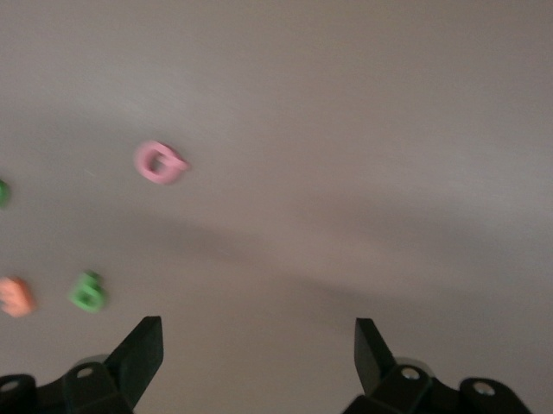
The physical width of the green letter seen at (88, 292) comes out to 3cm.
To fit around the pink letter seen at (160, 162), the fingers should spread 4cm.
